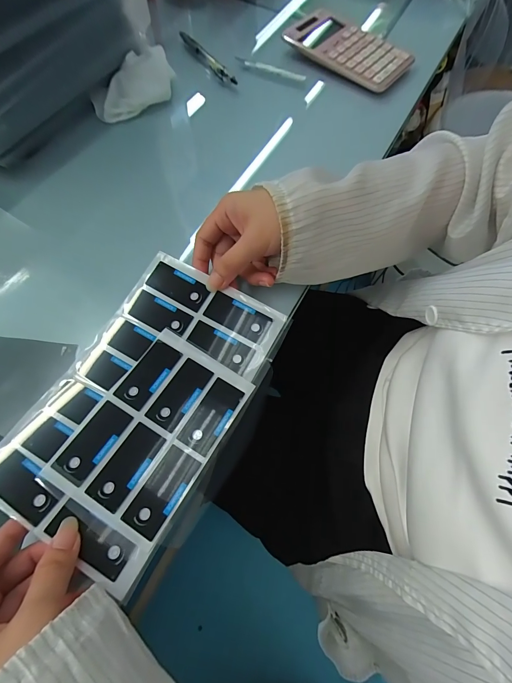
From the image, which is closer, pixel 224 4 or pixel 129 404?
pixel 129 404

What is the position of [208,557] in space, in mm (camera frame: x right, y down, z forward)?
(-97, 443, 654)

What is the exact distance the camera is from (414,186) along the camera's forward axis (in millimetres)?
282

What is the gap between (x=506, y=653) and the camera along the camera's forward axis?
0.149 meters

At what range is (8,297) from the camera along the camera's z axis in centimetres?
47.0

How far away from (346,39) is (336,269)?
1.355ft

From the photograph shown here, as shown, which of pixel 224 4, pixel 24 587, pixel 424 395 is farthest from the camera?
pixel 224 4

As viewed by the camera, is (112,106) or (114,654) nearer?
(114,654)

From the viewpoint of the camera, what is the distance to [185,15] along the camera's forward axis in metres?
0.568

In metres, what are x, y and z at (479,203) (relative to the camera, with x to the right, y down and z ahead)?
(0.211, -0.131, 0.300)

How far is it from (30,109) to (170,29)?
14.57 inches

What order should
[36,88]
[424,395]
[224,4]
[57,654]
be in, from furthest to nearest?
[224,4] > [36,88] > [424,395] > [57,654]

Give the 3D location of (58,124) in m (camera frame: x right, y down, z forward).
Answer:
(-0.239, -0.262, 0.386)

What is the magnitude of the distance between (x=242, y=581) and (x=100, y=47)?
3.127ft

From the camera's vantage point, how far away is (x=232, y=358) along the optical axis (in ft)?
0.921

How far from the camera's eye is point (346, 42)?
46.5 cm

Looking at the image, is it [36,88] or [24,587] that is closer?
[24,587]

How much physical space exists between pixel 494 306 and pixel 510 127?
0.579 feet

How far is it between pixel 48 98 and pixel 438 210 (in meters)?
0.457

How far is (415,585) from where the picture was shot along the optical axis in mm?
210

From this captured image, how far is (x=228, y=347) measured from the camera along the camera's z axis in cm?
28.3

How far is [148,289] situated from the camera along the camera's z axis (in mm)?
300

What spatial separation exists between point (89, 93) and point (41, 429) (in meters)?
0.421
